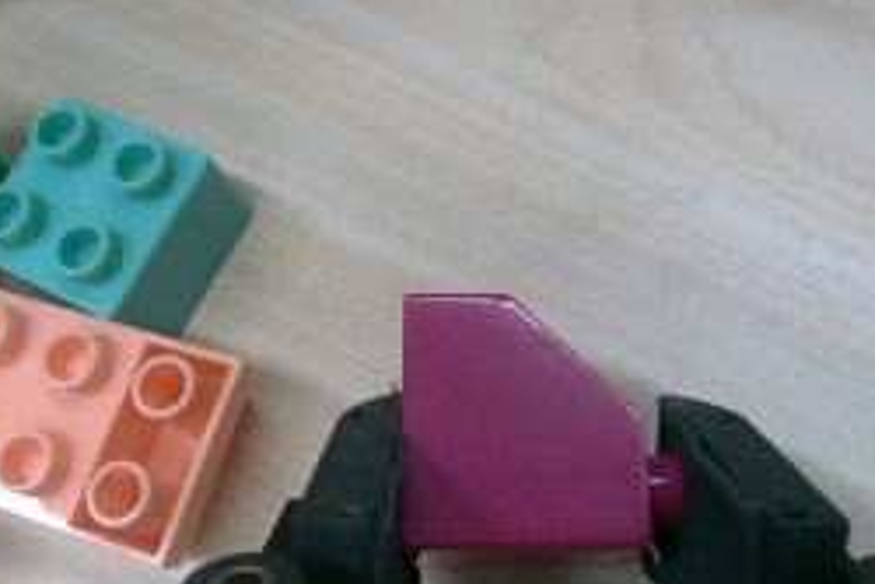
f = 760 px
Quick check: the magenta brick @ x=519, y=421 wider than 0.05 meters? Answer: no
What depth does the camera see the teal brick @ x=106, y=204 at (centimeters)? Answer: Looks like 12.2 centimeters.
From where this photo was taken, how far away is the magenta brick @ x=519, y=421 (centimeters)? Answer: Its depth is about 9.0 centimeters.
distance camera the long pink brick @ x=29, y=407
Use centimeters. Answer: Looks like 11.4 centimeters.
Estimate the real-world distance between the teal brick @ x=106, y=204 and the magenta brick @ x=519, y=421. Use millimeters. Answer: It's about 80 millimeters.
